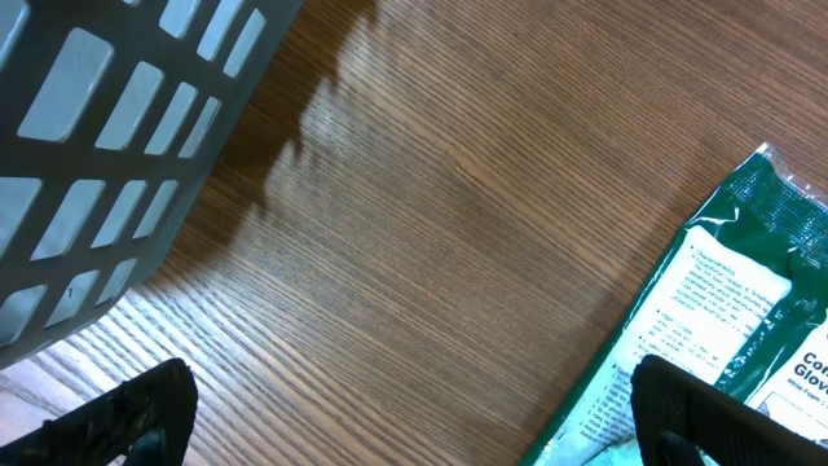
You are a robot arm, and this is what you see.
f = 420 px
**Relative to the packet at (x=726, y=315), is the camera's pointing error a rightward one?
(A) yes
(B) no**
(B) no

**Scanning the photo from its left edge to its right, does the centre come before or after the grey basket at (x=131, y=73)?
(A) before
(B) after**
(B) after

